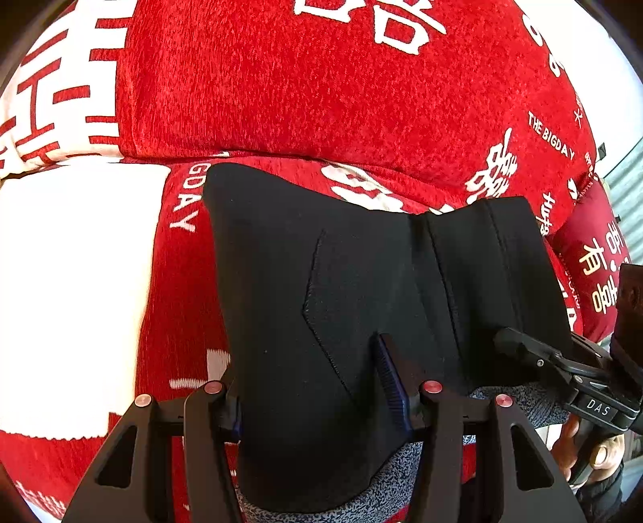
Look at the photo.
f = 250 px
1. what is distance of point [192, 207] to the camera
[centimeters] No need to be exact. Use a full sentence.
Point [192, 207] appears at a camera distance of 25 cm.
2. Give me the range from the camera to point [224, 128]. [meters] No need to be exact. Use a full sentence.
Point [224, 128] is at a depth of 0.27 m.
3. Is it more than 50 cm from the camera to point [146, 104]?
no
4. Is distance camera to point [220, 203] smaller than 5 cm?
no
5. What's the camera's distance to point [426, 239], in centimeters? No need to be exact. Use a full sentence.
In camera coordinates, point [426, 239] has a depth of 18 cm.
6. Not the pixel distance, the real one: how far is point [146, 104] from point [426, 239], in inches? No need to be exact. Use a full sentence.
The distance from point [146, 104] to point [426, 239] is 15 in.
